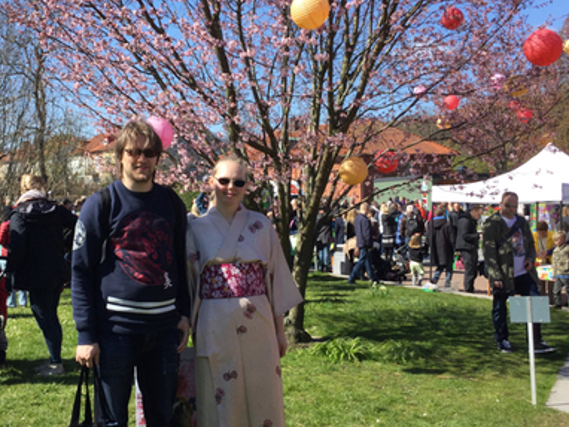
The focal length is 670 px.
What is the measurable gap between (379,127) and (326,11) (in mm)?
2533

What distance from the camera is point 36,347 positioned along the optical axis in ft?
24.5

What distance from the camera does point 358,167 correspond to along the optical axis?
771 centimetres

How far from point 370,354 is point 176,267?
4.78m

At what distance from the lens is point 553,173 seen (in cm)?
1516

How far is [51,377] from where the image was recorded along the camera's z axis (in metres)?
6.14

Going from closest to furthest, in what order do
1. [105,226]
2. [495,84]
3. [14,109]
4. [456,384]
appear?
[105,226], [456,384], [495,84], [14,109]

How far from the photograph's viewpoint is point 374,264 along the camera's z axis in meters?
15.7

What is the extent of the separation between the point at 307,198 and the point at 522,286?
9.02ft

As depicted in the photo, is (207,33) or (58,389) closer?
(58,389)

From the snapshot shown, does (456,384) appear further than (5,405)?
Yes

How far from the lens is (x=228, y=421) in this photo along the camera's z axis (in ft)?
10.8

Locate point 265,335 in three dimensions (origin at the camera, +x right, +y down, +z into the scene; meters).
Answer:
(-0.10, 0.62, 3.41)

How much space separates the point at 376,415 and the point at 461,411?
0.79m

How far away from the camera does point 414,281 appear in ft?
51.3

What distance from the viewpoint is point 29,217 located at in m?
6.00

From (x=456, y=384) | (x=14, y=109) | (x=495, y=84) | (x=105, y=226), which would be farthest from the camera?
(x=14, y=109)

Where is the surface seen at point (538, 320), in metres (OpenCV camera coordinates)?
(2.29, 0.97, 6.29)

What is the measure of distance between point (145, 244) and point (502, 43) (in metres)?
6.61

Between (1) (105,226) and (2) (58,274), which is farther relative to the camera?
(2) (58,274)

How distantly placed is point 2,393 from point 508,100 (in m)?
6.84

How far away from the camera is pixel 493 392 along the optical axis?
21.4 feet

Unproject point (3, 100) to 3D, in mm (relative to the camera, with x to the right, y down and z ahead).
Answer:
(-6175, -2490, 14285)
